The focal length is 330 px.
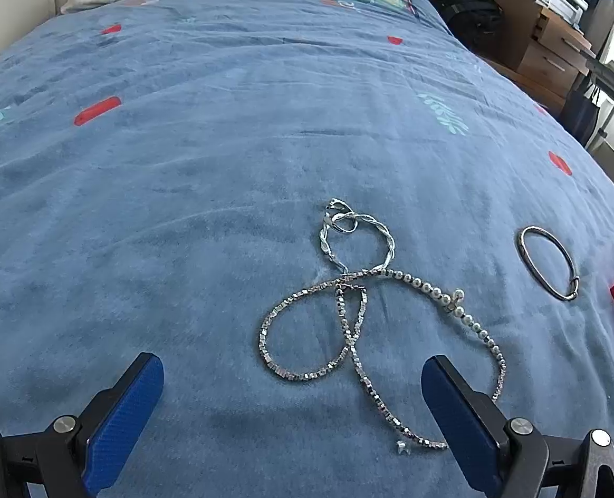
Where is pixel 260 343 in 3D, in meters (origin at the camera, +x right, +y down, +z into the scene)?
(-0.019, 0.038, 0.127)

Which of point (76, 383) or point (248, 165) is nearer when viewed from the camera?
point (76, 383)

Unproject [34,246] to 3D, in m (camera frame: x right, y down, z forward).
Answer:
(-0.149, -0.004, 0.132)

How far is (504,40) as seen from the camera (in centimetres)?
120.5

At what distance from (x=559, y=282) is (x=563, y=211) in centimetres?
12.2

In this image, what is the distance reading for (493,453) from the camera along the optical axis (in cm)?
5.7

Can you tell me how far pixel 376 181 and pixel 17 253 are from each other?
0.225m

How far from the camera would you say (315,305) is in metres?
0.143

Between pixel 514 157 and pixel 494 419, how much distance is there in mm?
334

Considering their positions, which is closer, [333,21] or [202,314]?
[202,314]

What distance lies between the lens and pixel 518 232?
213 millimetres

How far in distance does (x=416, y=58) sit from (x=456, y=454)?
0.562m

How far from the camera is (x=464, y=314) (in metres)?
0.151

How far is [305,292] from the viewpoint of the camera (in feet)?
0.479

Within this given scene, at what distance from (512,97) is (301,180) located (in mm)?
582

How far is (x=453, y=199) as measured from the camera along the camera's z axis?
214 mm

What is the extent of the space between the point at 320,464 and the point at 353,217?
12.7cm

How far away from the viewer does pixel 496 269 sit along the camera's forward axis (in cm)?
18.0

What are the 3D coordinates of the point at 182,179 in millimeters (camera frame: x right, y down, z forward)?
(-72, -41, 178)

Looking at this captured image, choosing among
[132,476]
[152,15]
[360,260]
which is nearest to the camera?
[132,476]

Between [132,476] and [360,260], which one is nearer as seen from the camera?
[132,476]

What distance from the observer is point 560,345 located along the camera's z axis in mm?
150

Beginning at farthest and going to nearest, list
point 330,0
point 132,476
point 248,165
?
point 330,0 → point 248,165 → point 132,476
